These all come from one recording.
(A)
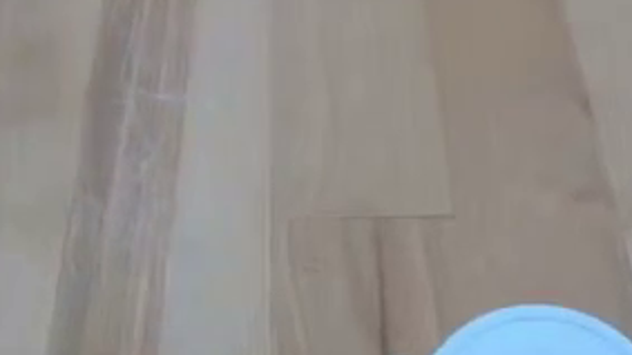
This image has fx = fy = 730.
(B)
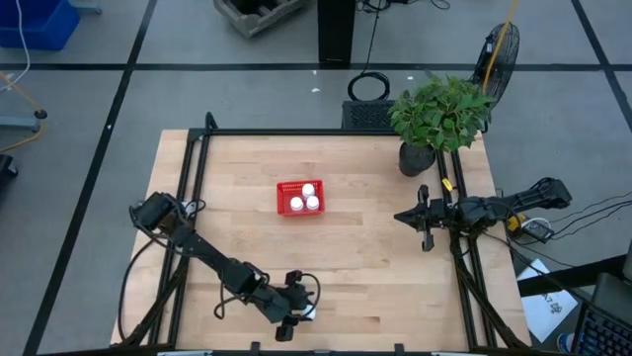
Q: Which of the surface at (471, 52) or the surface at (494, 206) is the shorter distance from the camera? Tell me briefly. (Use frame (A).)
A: The surface at (494, 206) is nearer the lens.
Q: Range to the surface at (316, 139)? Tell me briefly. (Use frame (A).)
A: Its depth is about 0.193 m.
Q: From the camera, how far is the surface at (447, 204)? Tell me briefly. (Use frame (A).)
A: Its depth is about 0.182 m.
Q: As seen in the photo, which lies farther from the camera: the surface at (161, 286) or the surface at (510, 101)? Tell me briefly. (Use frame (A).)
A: That's the surface at (510, 101).
